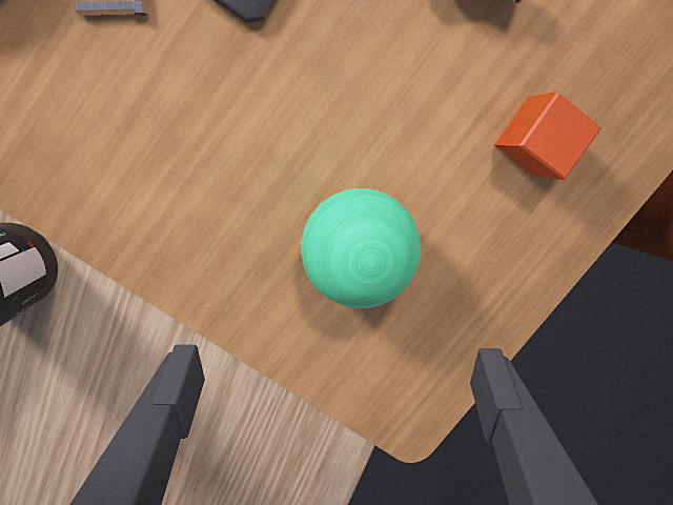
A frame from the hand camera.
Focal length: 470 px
I want to know how far pixel (6, 219) is from the camera. Reply in plain English.
I'd estimate 27.5 centimeters.
Depth of pixel (475, 261) minus depth of the hex key seen at (110, 7)? Reply in plain English.
Pixel (475, 261) is 6.2 centimeters farther back.
Looking at this photo, what's the depth of the ball seen at (361, 247)? Reply in plain English.
23.3 centimeters.
What's the depth to the block seen at (548, 136)? Reply in plain English.
Somewhere near 26.3 centimeters.
Check whether pixel (5, 356) lies at a greater depth than pixel (600, 449). Return a boolean.
False
